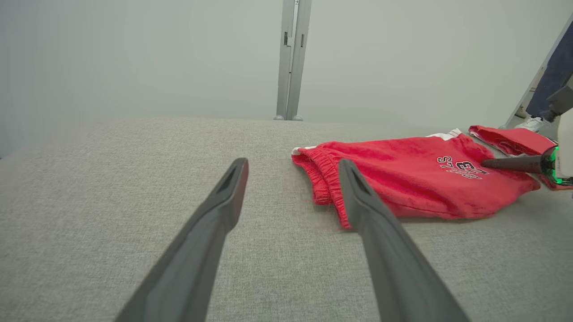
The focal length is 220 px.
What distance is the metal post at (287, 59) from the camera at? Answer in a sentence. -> The camera sees the metal post at (287, 59) at a depth of 67.5cm.
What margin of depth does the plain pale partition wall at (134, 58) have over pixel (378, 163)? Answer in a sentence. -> The camera's distance to the plain pale partition wall at (134, 58) is greater than its distance to pixel (378, 163) by 31.3cm.
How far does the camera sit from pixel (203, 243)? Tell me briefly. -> From the viewpoint of this photo, pixel (203, 243) is 6.3cm away.
